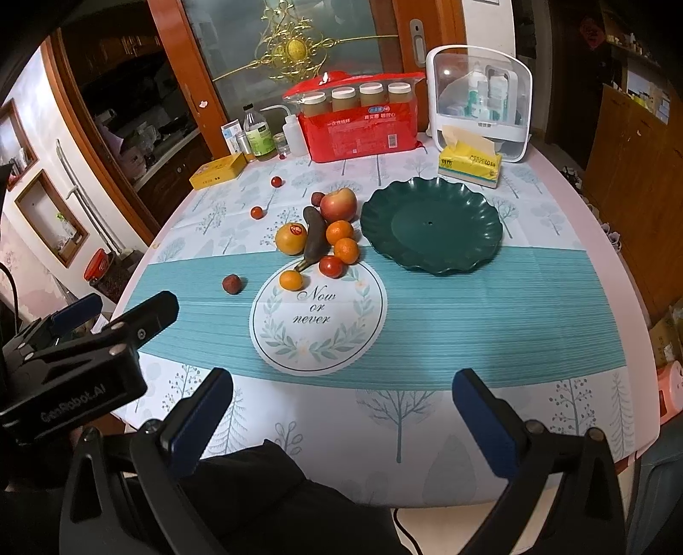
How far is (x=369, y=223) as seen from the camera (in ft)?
1.395

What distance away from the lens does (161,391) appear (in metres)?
0.333

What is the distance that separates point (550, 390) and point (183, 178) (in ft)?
6.782

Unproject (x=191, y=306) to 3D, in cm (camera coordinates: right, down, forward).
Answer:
(-28.1, 2.3, 42.4)

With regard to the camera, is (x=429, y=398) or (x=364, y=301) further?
(x=364, y=301)

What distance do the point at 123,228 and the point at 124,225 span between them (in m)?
0.044

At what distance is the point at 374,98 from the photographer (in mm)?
477

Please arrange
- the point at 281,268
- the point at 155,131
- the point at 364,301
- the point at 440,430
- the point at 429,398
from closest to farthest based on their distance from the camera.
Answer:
the point at 440,430 < the point at 429,398 < the point at 364,301 < the point at 281,268 < the point at 155,131

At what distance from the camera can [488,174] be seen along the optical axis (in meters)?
0.440

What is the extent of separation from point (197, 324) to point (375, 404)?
0.320 m

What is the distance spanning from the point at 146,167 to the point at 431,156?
1.633 meters

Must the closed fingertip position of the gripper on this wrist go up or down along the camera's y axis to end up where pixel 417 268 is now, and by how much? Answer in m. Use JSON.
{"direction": "up", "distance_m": 0.074}

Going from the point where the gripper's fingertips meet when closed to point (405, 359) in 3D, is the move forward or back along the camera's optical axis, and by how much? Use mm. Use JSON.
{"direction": "forward", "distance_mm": 175}

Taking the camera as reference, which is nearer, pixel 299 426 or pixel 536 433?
pixel 536 433

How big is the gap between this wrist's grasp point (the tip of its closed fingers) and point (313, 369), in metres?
0.203

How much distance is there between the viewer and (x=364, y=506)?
0.699 feet

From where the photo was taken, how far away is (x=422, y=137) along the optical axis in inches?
25.48

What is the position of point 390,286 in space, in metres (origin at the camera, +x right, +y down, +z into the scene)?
(0.068, -0.011, 0.370)

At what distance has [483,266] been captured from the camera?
358mm

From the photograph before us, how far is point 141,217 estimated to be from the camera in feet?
3.589

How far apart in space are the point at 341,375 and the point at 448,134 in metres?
0.536

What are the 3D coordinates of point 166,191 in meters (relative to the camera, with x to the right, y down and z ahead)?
(-1.144, -0.662, 1.315)

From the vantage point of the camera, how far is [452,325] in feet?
1.040

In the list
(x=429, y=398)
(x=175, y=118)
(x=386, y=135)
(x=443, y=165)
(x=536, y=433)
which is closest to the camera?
(x=536, y=433)

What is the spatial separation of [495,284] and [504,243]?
95 millimetres

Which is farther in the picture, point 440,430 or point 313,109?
point 313,109

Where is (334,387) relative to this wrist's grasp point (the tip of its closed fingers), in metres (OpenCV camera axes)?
(-0.012, 0.076, 0.172)
